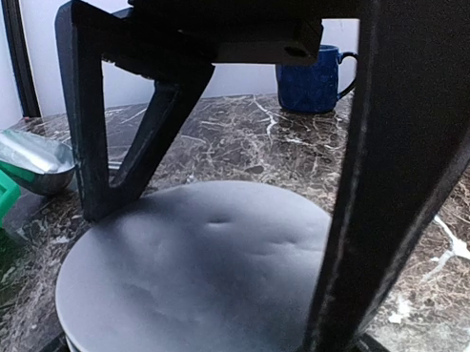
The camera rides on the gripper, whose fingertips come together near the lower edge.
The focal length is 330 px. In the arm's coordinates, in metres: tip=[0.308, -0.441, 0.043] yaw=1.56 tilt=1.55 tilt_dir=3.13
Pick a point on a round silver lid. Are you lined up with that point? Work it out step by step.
Round silver lid: pixel (185, 291)
Where the gripper would land if lowered straight down: (211, 344)
Offset right in the picture ≈ -0.003 m
Offset up in the picture ≈ -0.006 m (measured in the arm's xy plane; from this camera angle, the point appears above the landing spot)
Picture right, in the arm's axes = (cos(yaw), sin(yaw)) = (cos(1.56), sin(1.56)) = (0.011, 1.000)
Picture up, in the arm's axes = (-sin(yaw), cos(yaw)) = (-1.000, 0.011)
Move = offset right × picture right + offset up × picture up = -0.003 × (0.011, 1.000) + (-0.006) × (-1.000, 0.011) = (0.006, -0.003) m
Target = tip + move = (0.308, -0.441) + (0.006, -0.003) = (0.314, -0.444) m
Length of the move = √(0.006² + (-0.003)²) = 0.007 m
Lined up (within 0.02 m)? 0.007 < 0.02, so yes
